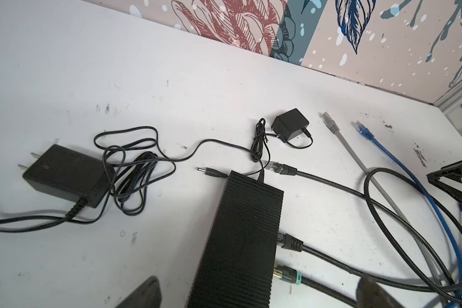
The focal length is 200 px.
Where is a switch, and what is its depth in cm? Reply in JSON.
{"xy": [238, 242], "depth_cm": 18.8}
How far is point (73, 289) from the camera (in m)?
0.152
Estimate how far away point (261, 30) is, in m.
0.444
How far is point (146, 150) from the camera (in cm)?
22.9
